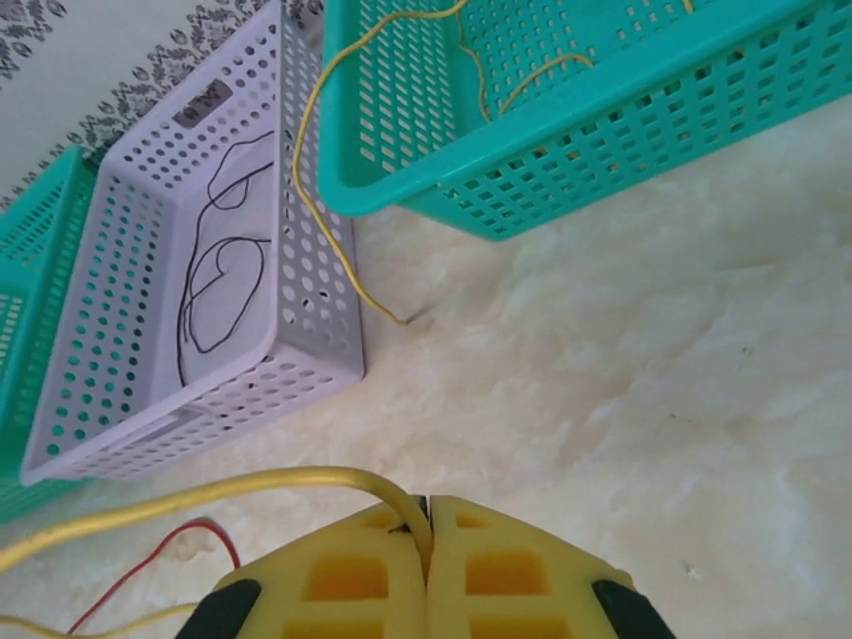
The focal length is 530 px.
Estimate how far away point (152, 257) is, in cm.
51.9
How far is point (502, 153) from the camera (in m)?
0.19
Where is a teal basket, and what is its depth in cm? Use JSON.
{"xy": [682, 83], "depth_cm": 19.0}
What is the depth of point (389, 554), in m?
0.07
